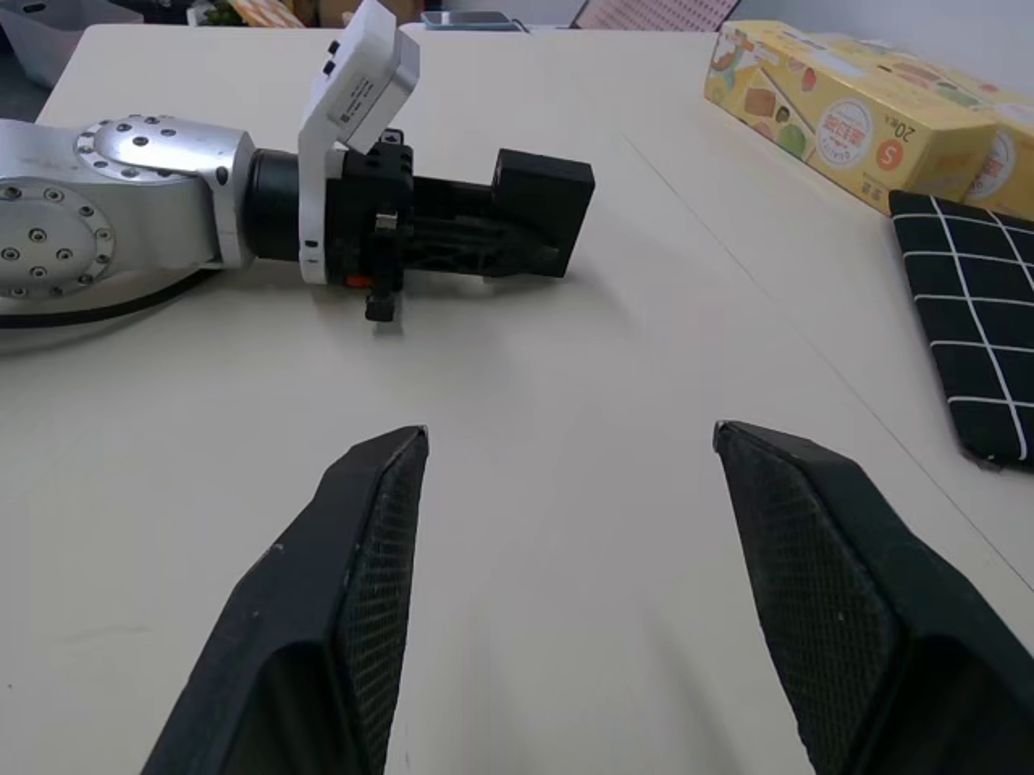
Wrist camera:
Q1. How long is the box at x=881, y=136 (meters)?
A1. 0.225m

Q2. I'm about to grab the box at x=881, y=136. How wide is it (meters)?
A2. 0.077m

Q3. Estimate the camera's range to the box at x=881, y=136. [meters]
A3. 0.419m

